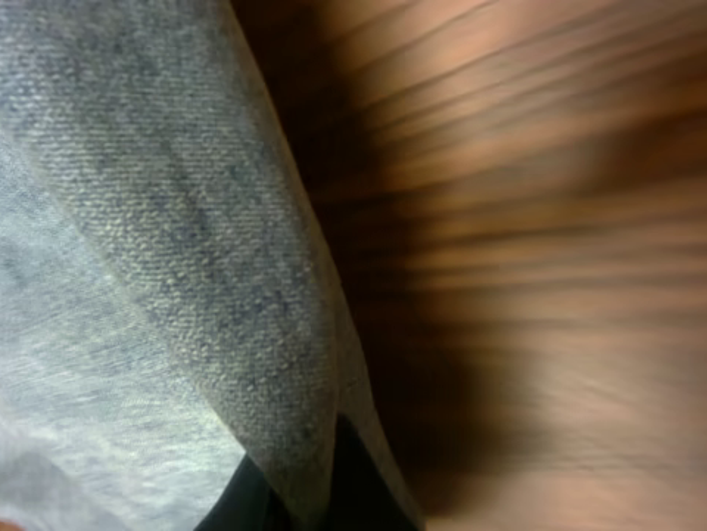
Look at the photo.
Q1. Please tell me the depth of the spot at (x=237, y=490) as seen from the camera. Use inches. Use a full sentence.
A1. The camera sees the spot at (x=237, y=490) at a depth of 2.4 in.

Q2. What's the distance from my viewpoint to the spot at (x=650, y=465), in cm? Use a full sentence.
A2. In this image, the depth of the spot at (x=650, y=465) is roughly 11.5 cm.

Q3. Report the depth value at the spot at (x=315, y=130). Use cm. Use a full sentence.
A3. The spot at (x=315, y=130) lies at roughly 11.4 cm from the camera.

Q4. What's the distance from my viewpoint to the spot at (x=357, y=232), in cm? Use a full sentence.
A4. From the lens, the spot at (x=357, y=232) is about 12.1 cm away.

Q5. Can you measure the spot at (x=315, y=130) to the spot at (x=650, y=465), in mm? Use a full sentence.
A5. Measured point to point, the spot at (x=315, y=130) and the spot at (x=650, y=465) are 109 mm apart.

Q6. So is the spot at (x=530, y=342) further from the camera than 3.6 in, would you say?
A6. Yes

